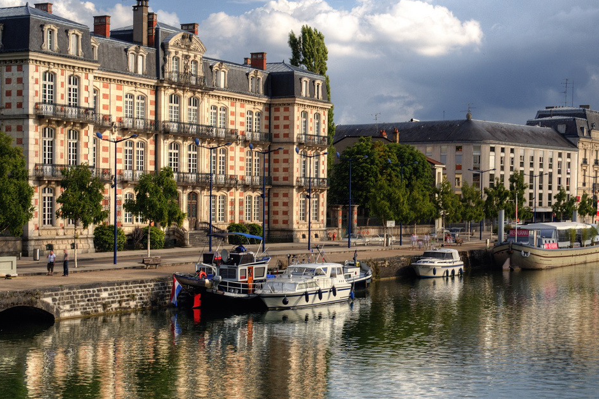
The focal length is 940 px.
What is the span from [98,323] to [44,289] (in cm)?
323

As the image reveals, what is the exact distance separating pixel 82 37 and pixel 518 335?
42.6m

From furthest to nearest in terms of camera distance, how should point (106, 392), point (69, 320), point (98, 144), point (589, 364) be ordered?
1. point (98, 144)
2. point (69, 320)
3. point (589, 364)
4. point (106, 392)

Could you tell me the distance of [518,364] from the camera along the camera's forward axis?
131 feet

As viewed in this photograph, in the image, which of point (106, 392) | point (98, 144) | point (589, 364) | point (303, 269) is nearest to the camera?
point (106, 392)

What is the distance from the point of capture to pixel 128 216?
77868mm

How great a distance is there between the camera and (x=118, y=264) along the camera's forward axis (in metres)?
62.6

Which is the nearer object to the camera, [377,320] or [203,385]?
[203,385]

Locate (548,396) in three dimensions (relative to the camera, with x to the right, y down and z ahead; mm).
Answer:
(9090, 7172, 33823)

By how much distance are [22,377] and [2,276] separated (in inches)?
704

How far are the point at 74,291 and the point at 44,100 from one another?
25.4 meters

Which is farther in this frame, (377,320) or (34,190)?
(34,190)

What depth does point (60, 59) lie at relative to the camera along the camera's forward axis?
232ft

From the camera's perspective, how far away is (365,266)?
72.3 metres

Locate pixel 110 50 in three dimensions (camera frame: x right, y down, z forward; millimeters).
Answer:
(-15549, -12251, 78028)

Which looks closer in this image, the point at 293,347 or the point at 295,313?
the point at 293,347

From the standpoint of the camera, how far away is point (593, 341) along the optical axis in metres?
46.4

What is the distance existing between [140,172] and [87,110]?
886cm

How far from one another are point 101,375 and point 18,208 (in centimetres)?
2560

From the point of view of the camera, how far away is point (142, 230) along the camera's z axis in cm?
7737

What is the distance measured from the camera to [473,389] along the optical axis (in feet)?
114

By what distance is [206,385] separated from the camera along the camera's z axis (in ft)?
115

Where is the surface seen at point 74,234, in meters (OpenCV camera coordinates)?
(-16.78, 2.66, 70.37)
